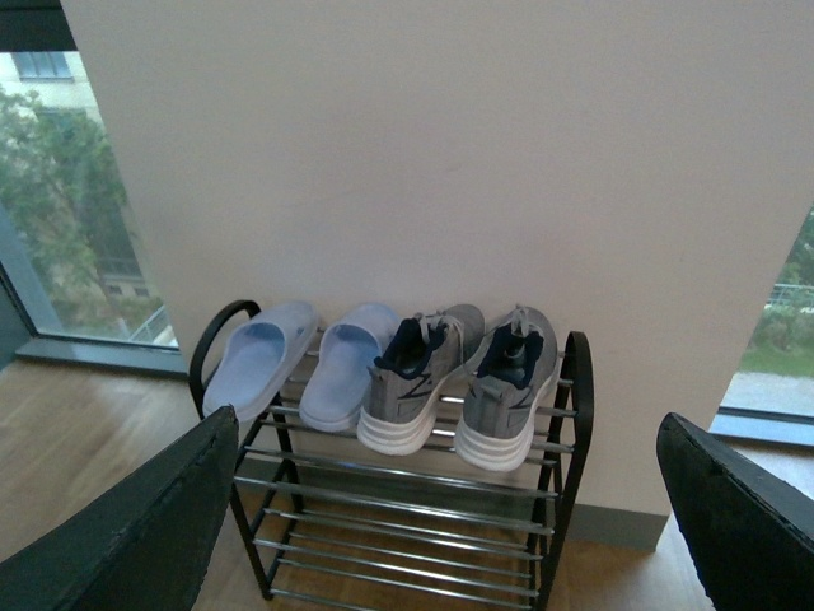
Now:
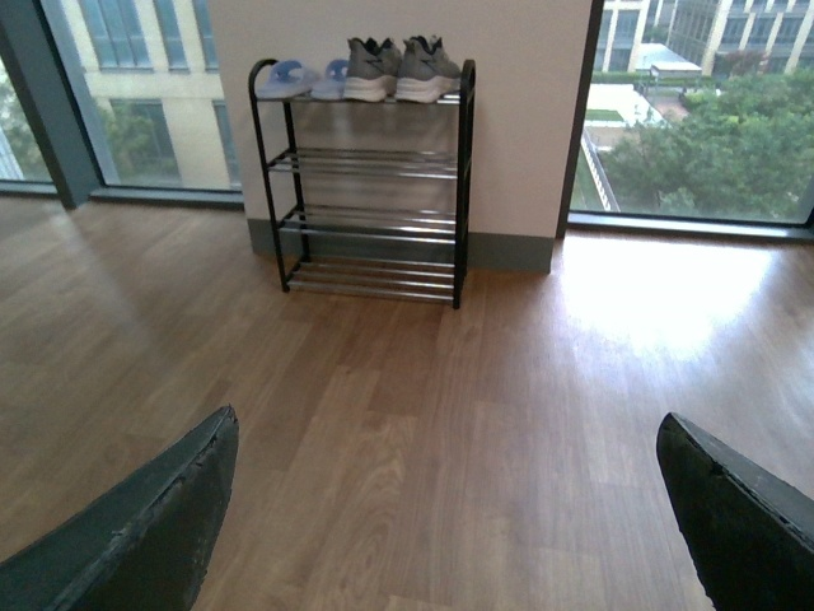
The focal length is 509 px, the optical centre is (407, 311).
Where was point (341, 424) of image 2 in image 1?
hidden
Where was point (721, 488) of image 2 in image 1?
on the gripper
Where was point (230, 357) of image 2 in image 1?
hidden
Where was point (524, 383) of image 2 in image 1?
hidden
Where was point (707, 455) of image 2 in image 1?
on the gripper
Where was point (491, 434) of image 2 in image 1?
hidden
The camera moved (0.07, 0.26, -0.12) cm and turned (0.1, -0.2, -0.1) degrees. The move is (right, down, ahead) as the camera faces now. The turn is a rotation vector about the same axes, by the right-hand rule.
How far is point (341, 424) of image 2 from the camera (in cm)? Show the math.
Match in image 1: hidden, so can't triangulate
Depth by eye ≈ 102.0 cm
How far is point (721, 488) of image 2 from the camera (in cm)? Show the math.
Match in image 1: it moves with the camera, so can't triangulate
Depth by eye ≈ 8.1 cm
